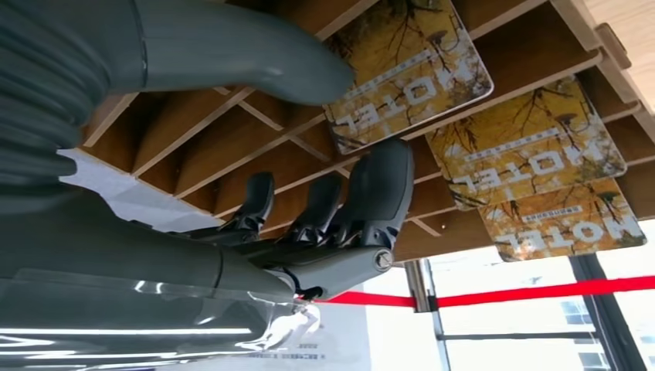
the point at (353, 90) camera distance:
10.0cm.
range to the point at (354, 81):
9.9cm.
